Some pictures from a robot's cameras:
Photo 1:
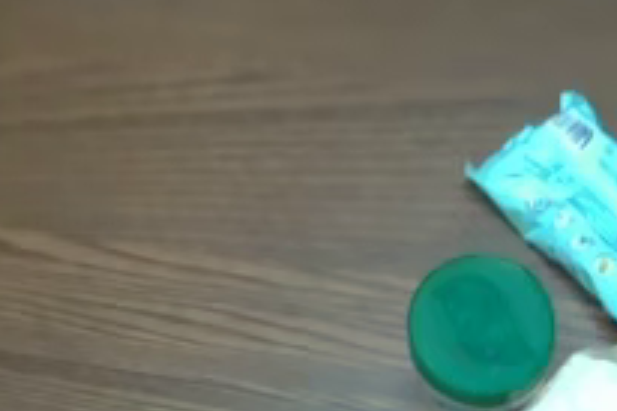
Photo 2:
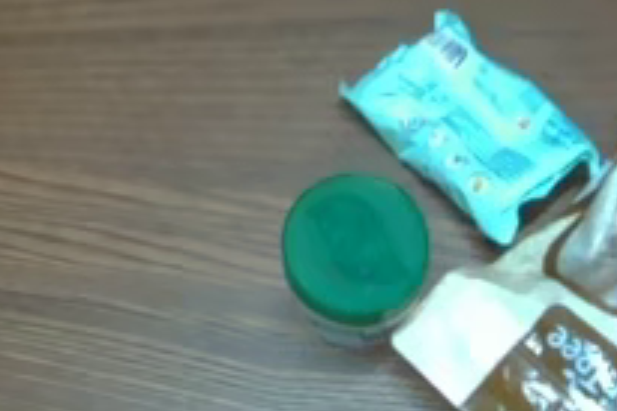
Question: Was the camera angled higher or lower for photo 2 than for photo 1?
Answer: Lower.

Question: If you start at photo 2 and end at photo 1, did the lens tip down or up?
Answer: Up.

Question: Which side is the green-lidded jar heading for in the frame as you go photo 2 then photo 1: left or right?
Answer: Right.

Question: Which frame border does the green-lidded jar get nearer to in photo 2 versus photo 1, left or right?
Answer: Left.

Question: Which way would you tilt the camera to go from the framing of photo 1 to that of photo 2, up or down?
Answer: Down.

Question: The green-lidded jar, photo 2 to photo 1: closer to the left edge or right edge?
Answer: Right edge.

